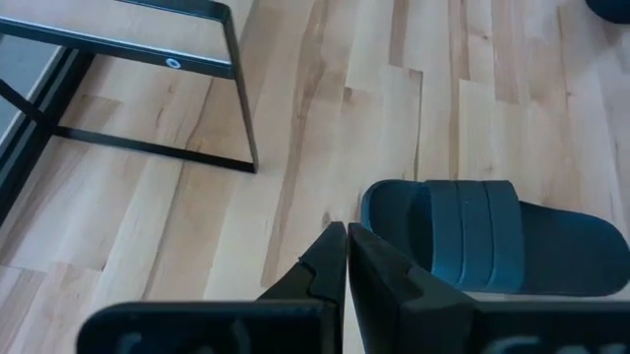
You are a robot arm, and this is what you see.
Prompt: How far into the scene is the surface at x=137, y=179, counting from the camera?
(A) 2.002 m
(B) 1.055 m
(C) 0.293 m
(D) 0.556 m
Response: C

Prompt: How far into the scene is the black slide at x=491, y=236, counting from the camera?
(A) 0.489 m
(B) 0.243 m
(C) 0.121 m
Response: B

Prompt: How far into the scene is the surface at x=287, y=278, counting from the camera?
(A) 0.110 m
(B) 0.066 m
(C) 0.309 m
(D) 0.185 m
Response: B

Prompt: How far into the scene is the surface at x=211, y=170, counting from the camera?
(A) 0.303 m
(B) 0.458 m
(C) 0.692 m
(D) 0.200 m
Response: A

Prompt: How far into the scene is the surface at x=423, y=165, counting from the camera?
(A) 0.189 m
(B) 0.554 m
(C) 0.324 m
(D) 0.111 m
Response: C

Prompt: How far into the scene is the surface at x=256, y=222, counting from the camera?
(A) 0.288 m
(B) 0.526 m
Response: A

